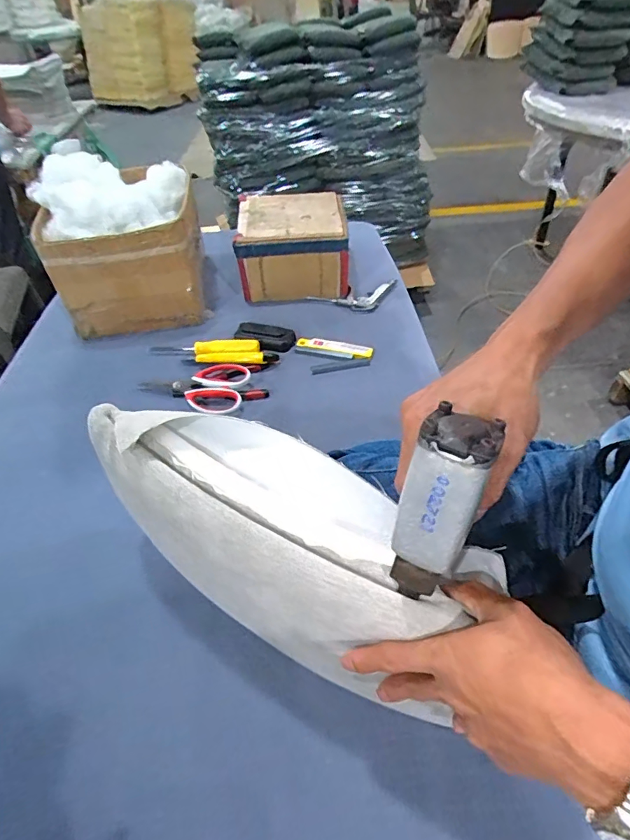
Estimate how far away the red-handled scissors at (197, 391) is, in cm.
75.9
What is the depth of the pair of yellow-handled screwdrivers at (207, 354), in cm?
82.9
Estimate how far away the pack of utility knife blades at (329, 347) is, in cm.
83.1
